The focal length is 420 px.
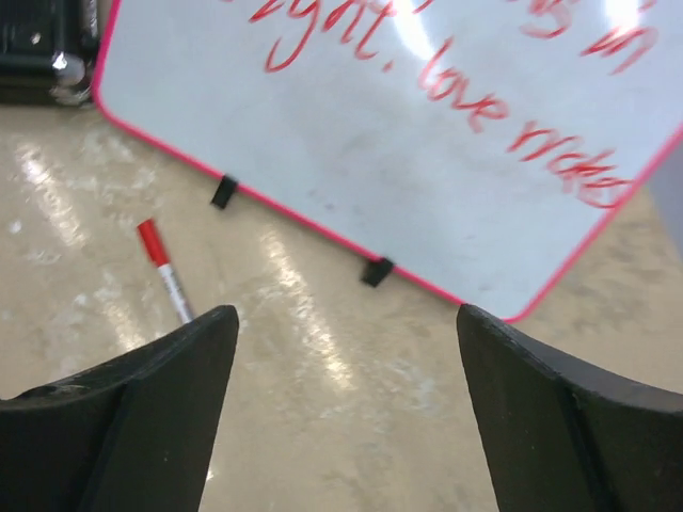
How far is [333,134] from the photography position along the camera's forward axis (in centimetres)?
33.2

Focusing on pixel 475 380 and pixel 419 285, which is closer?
pixel 475 380

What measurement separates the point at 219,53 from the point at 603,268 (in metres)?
0.448

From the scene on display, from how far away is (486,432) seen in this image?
110 mm

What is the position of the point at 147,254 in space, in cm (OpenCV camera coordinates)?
(-17.2, -0.7, 35.6)

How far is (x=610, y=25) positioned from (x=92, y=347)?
462mm

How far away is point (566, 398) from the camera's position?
76 mm

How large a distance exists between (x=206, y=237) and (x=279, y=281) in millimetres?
74

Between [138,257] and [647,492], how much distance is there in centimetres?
37.3

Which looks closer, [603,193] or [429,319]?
[603,193]

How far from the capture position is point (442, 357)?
415mm

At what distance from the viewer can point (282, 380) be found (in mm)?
376

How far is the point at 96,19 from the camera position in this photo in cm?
34.1

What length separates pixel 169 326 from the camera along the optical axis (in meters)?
0.356

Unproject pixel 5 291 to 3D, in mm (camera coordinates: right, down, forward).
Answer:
(-273, 23, 329)

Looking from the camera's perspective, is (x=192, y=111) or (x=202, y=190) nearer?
(x=192, y=111)

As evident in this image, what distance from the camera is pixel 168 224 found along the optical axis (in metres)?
0.362
